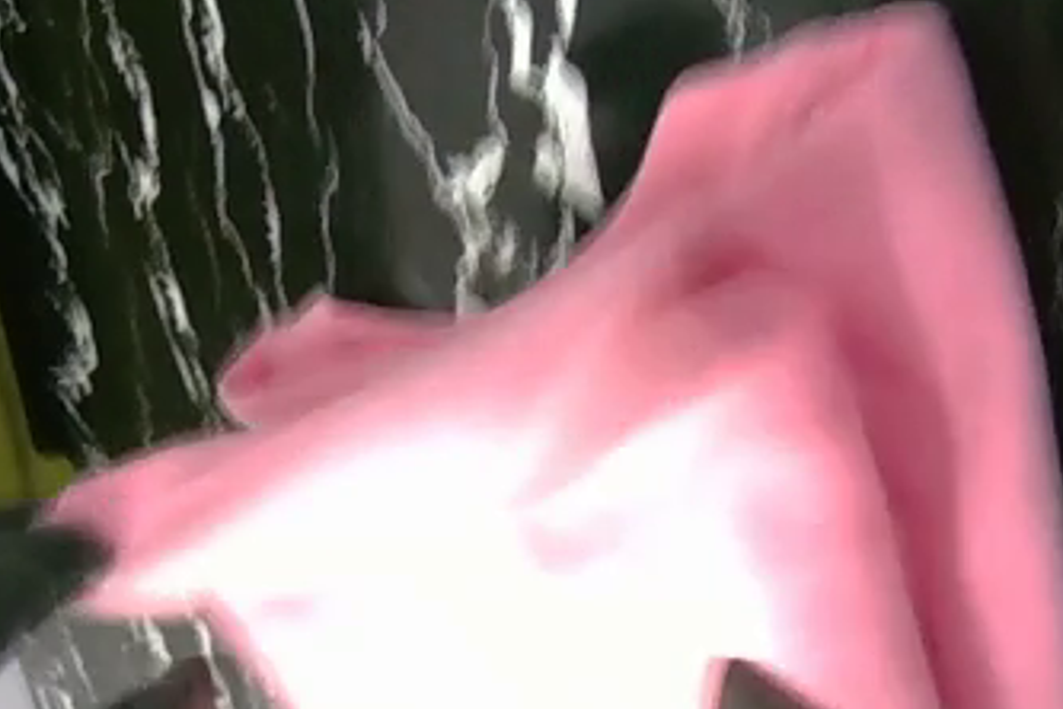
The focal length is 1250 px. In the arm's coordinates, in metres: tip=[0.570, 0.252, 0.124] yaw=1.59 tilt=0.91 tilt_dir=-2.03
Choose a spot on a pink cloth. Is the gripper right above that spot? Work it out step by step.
Pink cloth: at (754, 435)
Spot straight below the gripper: (836, 479)
Offset right in the picture ≈ -0.013 m
Offset up in the picture ≈ 0.004 m
Picture right, in the arm's axes = (cos(yaw), sin(yaw)) = (cos(1.59), sin(1.59)) = (-0.019, 1.000)
Picture up, in the arm's axes = (-sin(yaw), cos(yaw)) = (-1.000, -0.019)
Move = offset right × picture right + offset up × picture up = -0.013 × (-0.019, 1.000) + 0.004 × (-1.000, -0.019) = (-0.004, -0.013) m
Target = tip + move = (0.570, 0.252) + (-0.004, -0.013) = (0.566, 0.239) m
Length of the move = √((-0.004)² + (-0.013)²) = 0.014 m
Lined up (within 0.02 m)? 0.014 < 0.02, so yes
